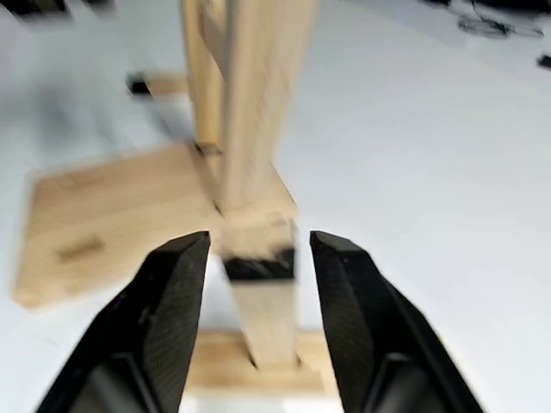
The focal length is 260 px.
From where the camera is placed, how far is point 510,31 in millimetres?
567

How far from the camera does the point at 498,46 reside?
0.52 m

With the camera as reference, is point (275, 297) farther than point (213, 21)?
No

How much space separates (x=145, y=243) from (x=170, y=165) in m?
0.10

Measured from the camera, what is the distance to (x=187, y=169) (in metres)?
0.27

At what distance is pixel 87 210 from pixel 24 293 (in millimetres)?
83

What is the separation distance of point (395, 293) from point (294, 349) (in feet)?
0.32

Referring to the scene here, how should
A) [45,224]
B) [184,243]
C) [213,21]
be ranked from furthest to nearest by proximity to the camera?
[45,224]
[213,21]
[184,243]

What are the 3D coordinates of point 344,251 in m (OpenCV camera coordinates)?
(0.022, 0.009, 0.076)

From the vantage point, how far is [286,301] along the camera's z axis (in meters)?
0.10

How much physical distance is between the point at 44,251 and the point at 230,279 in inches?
8.58

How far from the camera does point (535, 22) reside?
1.989 feet

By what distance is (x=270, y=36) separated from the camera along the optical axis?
0.438ft

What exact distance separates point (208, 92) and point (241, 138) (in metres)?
0.11

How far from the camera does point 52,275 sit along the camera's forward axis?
205 mm

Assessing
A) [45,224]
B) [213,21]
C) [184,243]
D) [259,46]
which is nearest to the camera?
[184,243]

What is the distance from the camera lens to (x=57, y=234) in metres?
0.23

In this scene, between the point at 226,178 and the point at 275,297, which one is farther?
the point at 226,178

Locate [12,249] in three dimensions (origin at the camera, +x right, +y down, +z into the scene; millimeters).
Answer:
(-250, 26, 251)

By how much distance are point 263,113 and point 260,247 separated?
0.378ft

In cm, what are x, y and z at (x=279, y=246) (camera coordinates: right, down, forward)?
(0.3, 0.8, 8.7)

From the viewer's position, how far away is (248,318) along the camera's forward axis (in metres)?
0.11

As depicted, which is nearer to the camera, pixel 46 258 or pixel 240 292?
pixel 240 292
